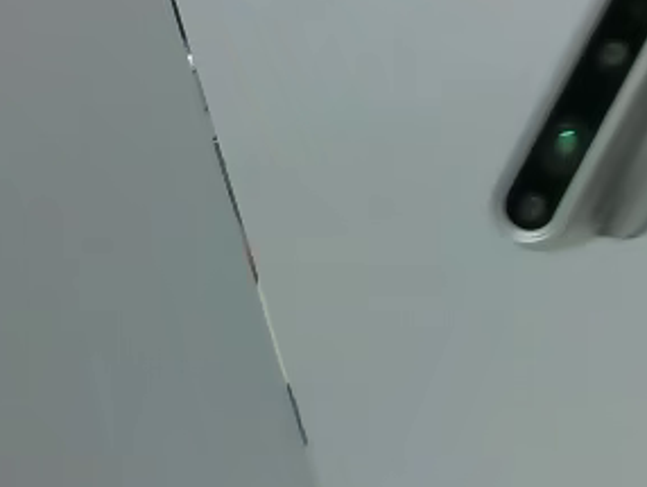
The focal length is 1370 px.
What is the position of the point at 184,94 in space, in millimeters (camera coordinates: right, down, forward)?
(-96, -103, 947)

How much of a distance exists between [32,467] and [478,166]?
0.358m

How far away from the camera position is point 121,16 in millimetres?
898

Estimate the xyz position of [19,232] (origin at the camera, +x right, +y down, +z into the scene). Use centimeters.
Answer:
(-16.5, -0.6, 74.0)

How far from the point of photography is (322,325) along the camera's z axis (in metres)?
0.950

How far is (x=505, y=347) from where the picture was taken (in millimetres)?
906

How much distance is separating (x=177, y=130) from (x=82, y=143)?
0.383 ft

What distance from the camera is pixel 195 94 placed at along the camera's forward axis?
3.152 ft

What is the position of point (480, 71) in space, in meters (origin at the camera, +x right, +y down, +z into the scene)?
(0.099, -0.109, 0.889)

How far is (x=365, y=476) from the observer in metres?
0.953

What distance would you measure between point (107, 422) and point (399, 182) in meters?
0.267

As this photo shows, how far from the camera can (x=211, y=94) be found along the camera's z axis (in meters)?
0.958

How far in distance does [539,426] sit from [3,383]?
37.1 cm

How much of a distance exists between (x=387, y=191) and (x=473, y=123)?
0.072 meters

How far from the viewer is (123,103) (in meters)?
0.873

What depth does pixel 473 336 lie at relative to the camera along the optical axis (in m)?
0.913

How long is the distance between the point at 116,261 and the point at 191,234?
0.097 m

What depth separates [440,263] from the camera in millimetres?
914
